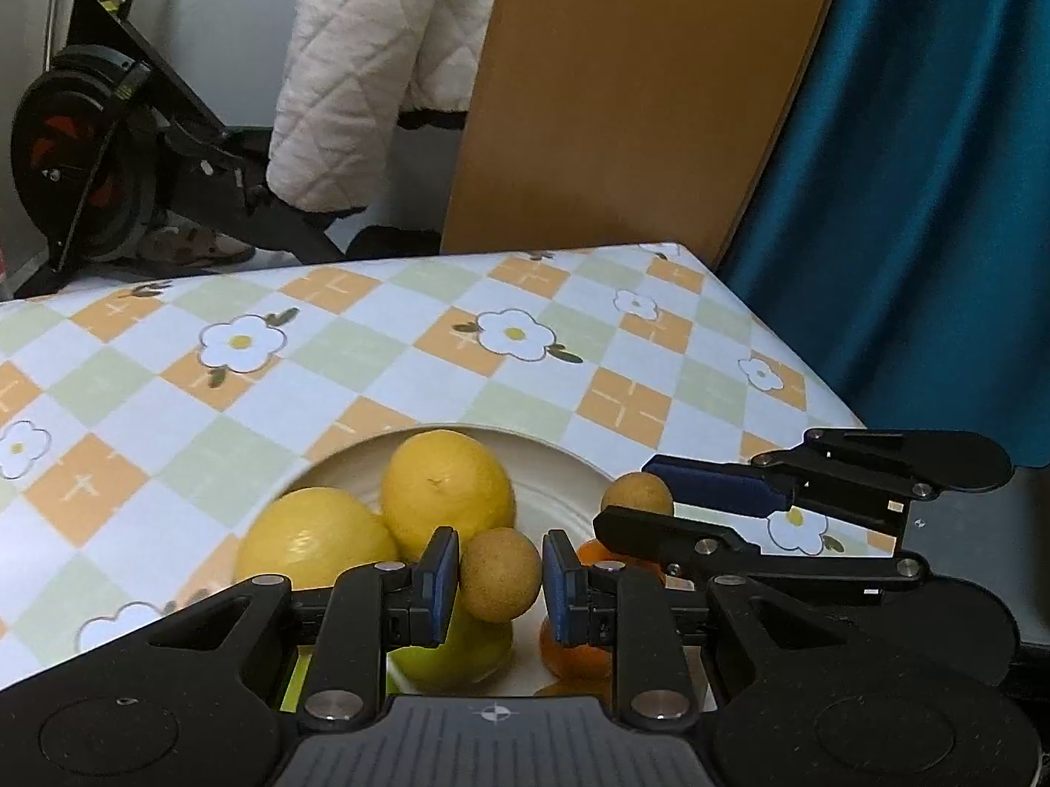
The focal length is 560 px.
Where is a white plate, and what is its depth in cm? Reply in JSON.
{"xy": [548, 455], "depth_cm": 27.1}
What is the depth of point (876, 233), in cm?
43.9
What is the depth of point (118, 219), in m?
0.922
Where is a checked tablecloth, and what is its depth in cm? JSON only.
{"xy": [139, 443], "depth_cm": 25.0}
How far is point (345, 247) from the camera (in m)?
1.161
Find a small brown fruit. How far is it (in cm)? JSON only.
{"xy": [501, 575], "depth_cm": 14.6}
